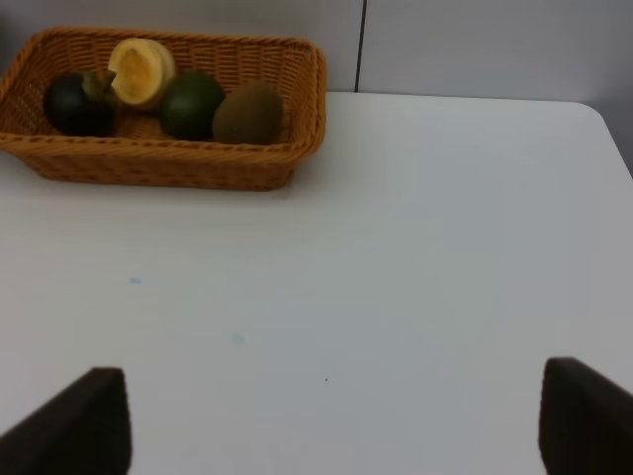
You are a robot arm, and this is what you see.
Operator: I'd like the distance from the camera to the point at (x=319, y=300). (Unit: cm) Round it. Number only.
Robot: 47
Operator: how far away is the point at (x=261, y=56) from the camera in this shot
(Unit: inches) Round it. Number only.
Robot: 24
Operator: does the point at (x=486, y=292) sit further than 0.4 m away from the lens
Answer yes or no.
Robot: Yes
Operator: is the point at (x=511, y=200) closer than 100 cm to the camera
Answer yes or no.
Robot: Yes
